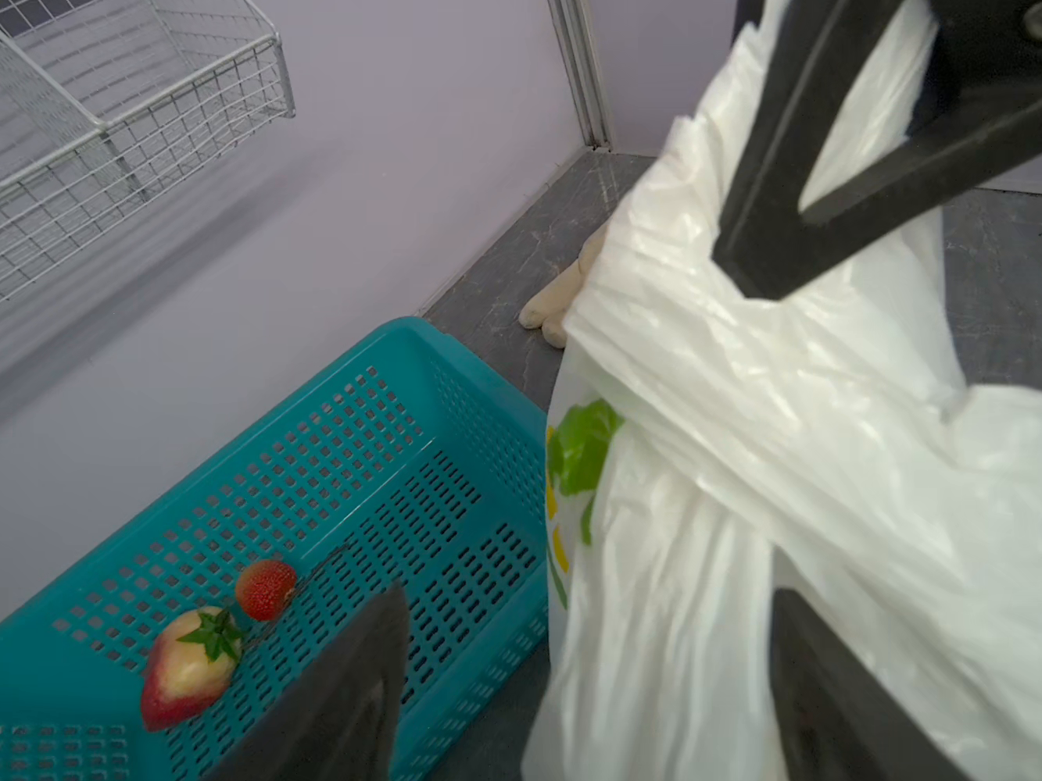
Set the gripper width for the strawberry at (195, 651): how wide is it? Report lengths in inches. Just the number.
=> 2.1
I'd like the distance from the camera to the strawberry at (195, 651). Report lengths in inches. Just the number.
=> 13.8
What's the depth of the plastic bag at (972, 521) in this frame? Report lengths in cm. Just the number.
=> 7.8
